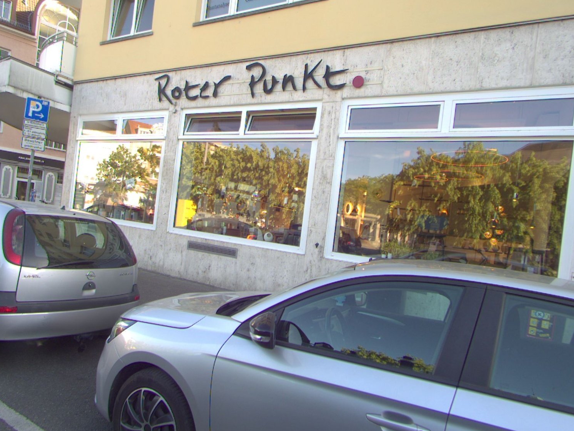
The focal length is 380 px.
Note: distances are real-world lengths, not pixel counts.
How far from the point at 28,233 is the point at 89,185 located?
7.12 metres

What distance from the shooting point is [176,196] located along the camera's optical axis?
809 cm

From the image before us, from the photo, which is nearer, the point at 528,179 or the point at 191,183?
the point at 191,183

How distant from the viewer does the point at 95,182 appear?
10361 millimetres

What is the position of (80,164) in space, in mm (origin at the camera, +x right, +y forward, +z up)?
(-5559, 9854, 1331)

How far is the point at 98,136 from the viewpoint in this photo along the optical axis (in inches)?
407

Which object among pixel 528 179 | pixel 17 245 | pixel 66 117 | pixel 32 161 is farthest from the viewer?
pixel 32 161

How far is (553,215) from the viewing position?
24.0 ft

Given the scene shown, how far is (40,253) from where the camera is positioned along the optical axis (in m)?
3.52

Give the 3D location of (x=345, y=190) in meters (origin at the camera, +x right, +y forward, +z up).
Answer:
(1.01, 6.80, 0.42)

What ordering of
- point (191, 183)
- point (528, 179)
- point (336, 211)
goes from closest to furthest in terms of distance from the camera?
point (336, 211)
point (191, 183)
point (528, 179)

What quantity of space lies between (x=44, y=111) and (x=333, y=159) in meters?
5.77

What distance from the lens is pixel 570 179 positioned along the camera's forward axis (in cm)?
630

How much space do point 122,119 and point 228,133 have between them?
3218 millimetres

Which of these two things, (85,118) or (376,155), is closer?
(85,118)

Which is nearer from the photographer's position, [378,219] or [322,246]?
[322,246]

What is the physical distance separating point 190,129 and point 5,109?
647 centimetres

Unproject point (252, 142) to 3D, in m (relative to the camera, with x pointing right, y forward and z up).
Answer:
(-0.68, 7.34, 1.35)

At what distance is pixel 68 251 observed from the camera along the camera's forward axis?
3.50 meters

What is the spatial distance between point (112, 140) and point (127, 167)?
91.4 inches

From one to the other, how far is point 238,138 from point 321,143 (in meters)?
1.70

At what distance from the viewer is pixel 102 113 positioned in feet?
30.6

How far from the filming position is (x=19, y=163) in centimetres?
2321
